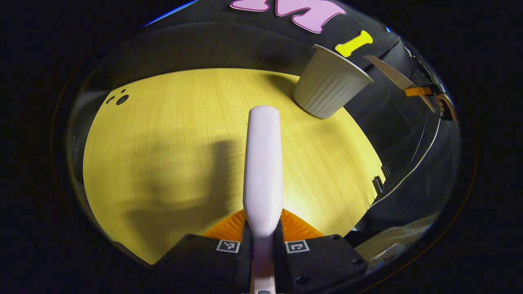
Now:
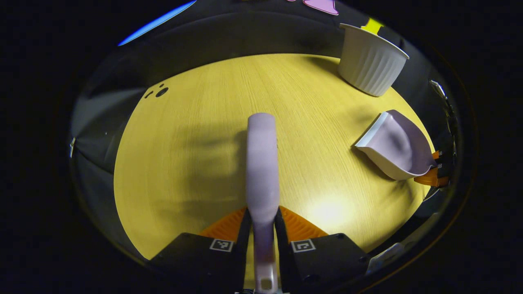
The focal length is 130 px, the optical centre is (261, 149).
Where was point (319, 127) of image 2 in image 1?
hidden
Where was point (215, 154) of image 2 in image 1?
[179, 175]
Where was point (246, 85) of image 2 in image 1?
[205, 102]
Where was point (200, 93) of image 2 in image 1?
[160, 106]
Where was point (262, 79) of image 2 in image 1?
[220, 97]
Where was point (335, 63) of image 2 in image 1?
[292, 82]
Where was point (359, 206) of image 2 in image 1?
[311, 212]
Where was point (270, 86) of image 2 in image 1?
[227, 105]
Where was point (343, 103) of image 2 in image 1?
[293, 123]
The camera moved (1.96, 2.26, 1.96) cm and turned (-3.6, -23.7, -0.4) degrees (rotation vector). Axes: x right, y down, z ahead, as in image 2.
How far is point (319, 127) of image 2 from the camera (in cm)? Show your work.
Same point in image 1: hidden, so can't triangulate
Estimated depth ~ 19.2 cm
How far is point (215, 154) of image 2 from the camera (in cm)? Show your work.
Same point in image 1: (179, 175)
Lens distortion: too large to triangulate
Estimated depth ~ 17.8 cm
